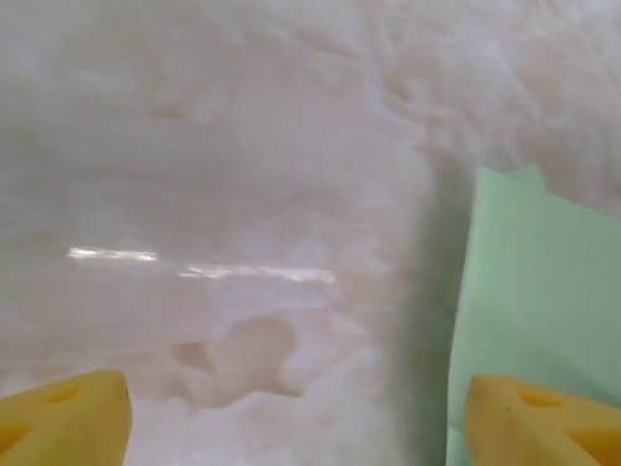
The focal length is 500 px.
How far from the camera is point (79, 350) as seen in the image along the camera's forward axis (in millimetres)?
128

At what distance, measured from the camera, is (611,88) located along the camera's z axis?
0.254m

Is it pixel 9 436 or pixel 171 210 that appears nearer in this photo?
pixel 9 436

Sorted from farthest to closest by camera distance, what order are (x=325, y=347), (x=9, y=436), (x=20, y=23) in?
(x=325, y=347), (x=20, y=23), (x=9, y=436)

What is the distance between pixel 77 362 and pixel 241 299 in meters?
0.048

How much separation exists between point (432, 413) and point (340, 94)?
124mm

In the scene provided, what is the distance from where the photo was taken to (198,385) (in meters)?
0.145

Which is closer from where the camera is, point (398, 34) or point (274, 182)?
point (274, 182)

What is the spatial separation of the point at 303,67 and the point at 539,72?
0.124 m

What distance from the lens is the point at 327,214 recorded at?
16.6 cm

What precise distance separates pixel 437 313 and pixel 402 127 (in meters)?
0.072

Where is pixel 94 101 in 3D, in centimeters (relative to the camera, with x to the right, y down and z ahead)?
(-5.6, -3.4, 12.7)

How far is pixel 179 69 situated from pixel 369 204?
7.7 centimetres

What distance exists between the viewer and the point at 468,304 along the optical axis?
18.2 centimetres

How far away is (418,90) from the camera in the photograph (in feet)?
0.608

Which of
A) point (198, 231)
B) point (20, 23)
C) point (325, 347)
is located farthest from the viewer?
point (325, 347)

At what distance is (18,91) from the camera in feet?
0.387

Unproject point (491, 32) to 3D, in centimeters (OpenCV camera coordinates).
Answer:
(7.5, -8.3, 20.6)

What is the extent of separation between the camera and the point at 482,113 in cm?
20.3

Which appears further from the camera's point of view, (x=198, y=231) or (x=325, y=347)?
(x=325, y=347)

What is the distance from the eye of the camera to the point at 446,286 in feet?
0.642

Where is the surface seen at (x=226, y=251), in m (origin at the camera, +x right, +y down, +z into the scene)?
(-0.025, 0.005, 0.148)

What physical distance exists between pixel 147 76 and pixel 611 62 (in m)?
0.235
